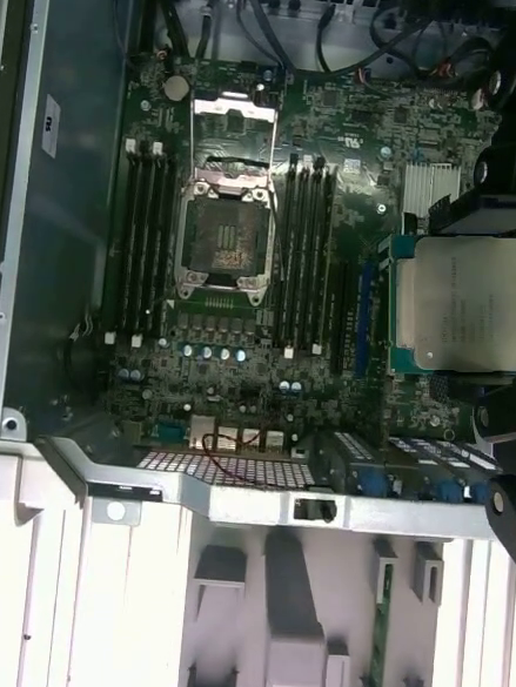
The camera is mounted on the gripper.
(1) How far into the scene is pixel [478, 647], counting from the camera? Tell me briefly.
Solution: 39.0 centimeters or so.
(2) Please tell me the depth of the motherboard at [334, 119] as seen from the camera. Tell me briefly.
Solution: Depth: 36.9 centimeters.
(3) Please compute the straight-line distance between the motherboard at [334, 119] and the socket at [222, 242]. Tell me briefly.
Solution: Best guess: 13.6 centimeters.
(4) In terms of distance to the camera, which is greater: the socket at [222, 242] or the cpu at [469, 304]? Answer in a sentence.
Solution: It's the socket.
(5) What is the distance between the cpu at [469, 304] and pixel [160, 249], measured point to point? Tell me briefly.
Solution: Around 27.4 centimeters.
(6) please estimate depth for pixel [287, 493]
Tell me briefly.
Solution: 21.9 centimeters from the camera.
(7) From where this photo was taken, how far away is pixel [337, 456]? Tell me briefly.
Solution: Roughly 28.6 centimeters from the viewpoint.
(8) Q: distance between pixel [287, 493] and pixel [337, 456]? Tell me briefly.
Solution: Around 7.6 centimeters.
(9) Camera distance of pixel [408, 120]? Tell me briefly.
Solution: 36.9 centimeters, roughly.
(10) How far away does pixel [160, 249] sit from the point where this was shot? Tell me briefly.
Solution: Depth: 36.7 centimeters.
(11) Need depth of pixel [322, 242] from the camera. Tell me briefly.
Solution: Approximately 36.8 centimeters.
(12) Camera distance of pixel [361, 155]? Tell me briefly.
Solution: Close to 36.9 centimeters.
